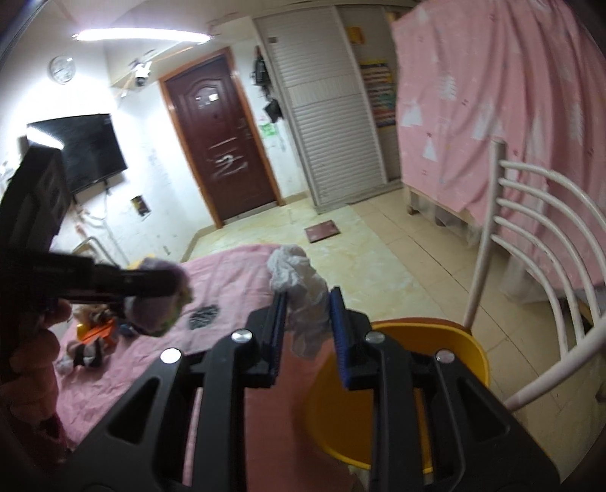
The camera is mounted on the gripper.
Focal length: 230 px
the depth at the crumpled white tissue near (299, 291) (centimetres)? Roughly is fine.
11 cm.
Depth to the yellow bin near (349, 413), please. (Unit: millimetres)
313 mm.
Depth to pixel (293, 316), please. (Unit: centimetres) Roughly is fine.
11 cm.
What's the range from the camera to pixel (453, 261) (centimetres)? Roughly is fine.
117 cm.
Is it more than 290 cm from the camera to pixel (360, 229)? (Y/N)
N.
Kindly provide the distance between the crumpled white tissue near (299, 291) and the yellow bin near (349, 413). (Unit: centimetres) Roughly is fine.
35 cm.
